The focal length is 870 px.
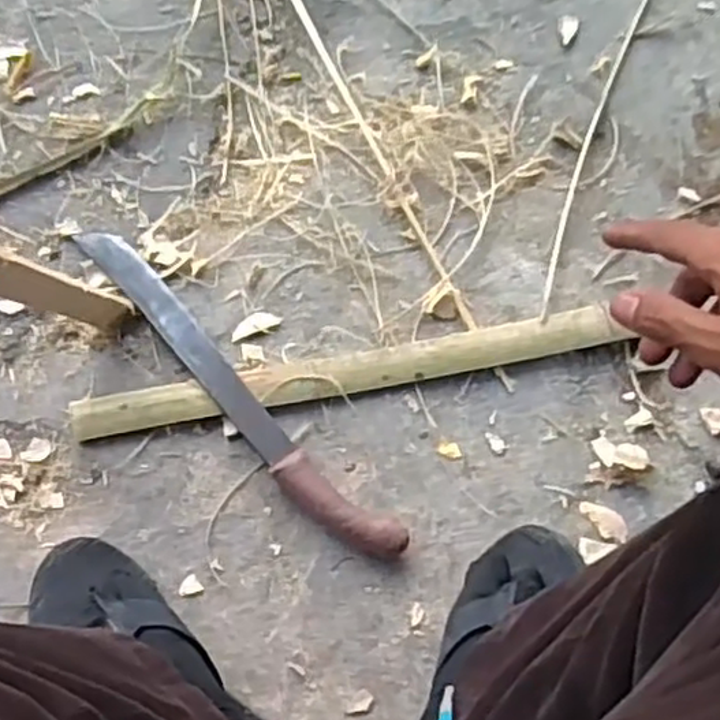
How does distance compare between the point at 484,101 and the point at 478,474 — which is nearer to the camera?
the point at 478,474

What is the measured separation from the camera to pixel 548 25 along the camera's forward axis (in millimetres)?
990

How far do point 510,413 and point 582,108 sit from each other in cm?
33.8

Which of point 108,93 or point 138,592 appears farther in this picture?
point 108,93

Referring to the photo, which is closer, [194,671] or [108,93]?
[194,671]

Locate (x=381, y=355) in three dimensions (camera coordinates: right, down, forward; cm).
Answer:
(1.8, -0.2, 82.8)

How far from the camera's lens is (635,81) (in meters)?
0.982

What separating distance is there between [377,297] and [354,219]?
83 millimetres

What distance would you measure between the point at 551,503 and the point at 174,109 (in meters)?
0.531

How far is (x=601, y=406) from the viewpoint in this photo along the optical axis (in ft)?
2.815

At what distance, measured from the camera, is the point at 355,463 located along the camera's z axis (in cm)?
79.8

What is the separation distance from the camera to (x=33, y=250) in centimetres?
81.2

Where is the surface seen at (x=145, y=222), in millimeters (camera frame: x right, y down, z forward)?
(-211, -134, 845)

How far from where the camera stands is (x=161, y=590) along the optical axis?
0.736 m

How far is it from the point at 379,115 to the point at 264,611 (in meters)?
0.508

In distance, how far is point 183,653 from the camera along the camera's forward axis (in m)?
0.669

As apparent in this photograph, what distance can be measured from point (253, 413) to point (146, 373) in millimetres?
110

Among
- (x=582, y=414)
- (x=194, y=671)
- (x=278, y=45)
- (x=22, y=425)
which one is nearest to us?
(x=194, y=671)

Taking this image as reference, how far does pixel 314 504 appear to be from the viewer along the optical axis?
0.754 m

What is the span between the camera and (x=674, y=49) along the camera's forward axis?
100.6cm

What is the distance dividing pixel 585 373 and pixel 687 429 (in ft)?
0.350

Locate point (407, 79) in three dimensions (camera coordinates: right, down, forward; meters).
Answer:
(0.045, -0.287, 0.944)

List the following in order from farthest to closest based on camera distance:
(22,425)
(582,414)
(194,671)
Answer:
1. (582,414)
2. (22,425)
3. (194,671)
